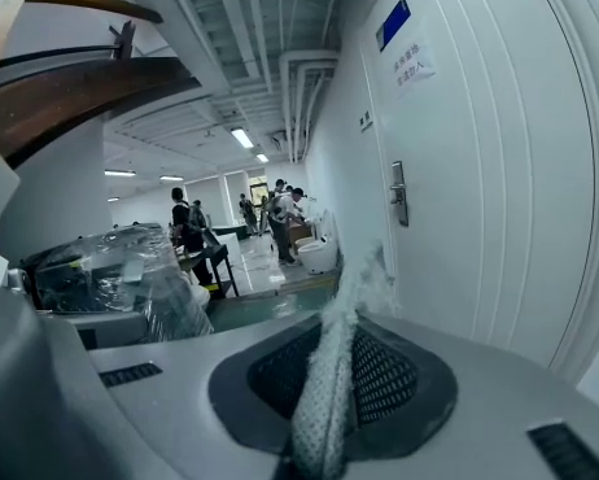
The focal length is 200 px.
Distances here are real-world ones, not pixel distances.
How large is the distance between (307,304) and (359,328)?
1930mm

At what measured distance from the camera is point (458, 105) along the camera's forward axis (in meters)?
0.38

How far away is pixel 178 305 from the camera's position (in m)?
1.02

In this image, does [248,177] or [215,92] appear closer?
[215,92]

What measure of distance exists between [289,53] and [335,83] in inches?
20.52

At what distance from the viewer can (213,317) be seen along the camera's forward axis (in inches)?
75.15

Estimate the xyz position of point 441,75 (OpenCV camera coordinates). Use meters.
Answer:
(0.443, -0.533, 0.393)

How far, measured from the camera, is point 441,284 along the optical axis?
70.0 centimetres

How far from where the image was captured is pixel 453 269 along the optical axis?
61.0 centimetres

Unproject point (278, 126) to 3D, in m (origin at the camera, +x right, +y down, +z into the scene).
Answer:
(-0.428, -1.928, 3.059)

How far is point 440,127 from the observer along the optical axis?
0.49 m

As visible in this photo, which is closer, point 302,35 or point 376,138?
point 376,138

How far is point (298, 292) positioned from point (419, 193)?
1.79 metres

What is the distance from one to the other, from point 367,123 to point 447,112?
69.3 centimetres

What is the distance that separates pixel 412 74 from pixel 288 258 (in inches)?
134.30

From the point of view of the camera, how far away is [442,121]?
1.536 feet

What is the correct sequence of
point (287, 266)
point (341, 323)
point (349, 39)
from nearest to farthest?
1. point (341, 323)
2. point (349, 39)
3. point (287, 266)

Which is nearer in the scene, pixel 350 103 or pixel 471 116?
pixel 471 116

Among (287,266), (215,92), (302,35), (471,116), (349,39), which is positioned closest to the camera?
(471,116)

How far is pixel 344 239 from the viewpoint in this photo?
249.4 centimetres

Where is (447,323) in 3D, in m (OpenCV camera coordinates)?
(0.636, 0.398, 0.692)

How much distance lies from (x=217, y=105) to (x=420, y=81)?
8.858 ft

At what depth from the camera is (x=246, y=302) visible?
2150 mm
